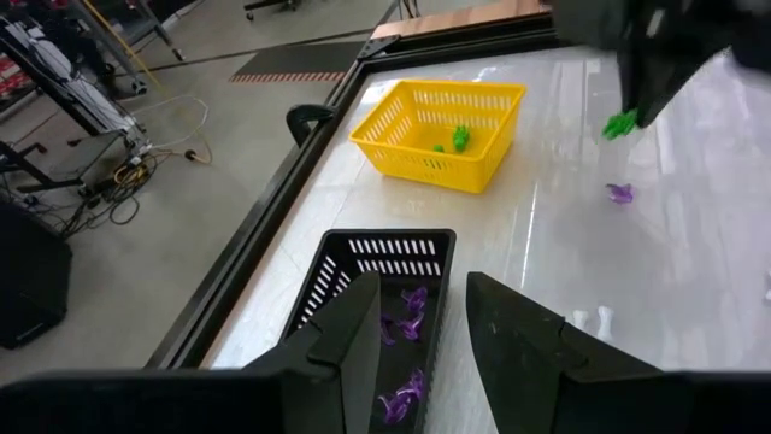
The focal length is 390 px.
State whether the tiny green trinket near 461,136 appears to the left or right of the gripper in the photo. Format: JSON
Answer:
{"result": "right"}
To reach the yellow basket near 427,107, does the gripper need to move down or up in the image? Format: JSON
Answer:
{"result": "up"}
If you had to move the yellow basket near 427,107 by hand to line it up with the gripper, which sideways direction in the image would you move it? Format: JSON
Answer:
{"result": "left"}
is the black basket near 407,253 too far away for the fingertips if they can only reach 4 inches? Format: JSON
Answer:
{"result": true}
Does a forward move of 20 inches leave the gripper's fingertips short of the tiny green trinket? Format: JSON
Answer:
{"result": false}
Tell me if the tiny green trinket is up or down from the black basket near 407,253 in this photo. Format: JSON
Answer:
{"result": "up"}
